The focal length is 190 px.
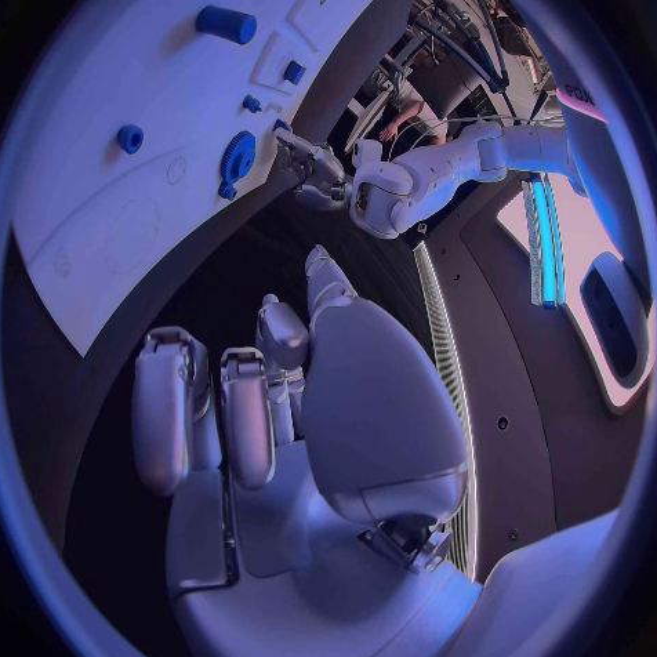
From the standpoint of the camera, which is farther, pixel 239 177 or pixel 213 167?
pixel 239 177

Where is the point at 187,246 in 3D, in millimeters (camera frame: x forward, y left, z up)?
(231, 222, 104)

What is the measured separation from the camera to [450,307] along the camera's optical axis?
1655mm

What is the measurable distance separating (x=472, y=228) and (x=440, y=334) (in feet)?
3.98

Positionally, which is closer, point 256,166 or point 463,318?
point 256,166

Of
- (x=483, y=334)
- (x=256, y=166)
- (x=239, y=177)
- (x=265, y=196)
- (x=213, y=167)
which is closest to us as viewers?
(x=213, y=167)

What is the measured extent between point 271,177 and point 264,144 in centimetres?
17.5

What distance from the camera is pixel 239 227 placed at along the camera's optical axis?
405mm

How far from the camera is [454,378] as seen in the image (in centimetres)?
133.0

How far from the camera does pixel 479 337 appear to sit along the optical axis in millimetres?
1284

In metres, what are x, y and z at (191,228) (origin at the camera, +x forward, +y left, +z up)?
(0.196, 0.184, 0.109)

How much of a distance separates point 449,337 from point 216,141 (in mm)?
1897

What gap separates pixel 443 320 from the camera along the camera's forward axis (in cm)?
166.7

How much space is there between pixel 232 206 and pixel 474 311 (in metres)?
1.88

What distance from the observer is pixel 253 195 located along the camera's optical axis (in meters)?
0.37

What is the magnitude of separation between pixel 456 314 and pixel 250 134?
193.9 centimetres

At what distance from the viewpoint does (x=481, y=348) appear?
1242 millimetres

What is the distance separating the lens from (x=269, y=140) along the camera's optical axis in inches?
9.58

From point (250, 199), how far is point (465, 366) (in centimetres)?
169.2

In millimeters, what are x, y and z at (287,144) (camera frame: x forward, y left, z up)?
(238, 63, 236)

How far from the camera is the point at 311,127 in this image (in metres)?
0.38

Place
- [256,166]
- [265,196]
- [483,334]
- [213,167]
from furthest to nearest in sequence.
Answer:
[483,334] > [265,196] > [256,166] > [213,167]

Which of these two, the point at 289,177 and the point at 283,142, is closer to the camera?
the point at 283,142
